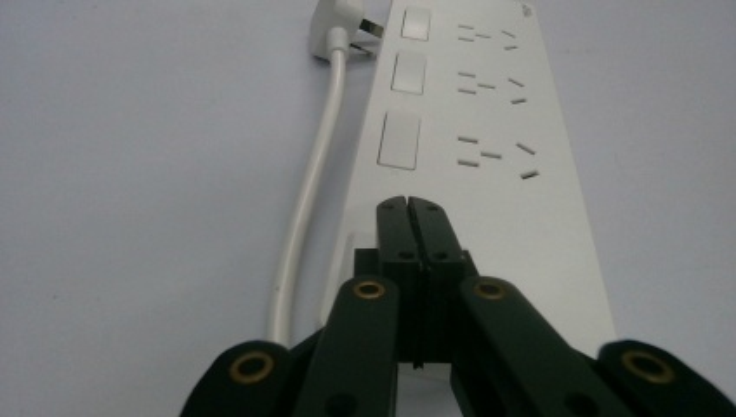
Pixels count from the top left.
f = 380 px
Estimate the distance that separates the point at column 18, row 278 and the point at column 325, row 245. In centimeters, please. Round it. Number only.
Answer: 10
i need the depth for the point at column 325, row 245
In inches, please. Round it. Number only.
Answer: 6
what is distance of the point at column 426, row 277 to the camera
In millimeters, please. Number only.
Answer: 78
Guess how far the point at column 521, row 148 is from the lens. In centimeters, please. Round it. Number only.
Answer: 15
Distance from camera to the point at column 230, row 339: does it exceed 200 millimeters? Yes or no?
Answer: No
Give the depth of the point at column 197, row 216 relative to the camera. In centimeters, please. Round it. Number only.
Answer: 15
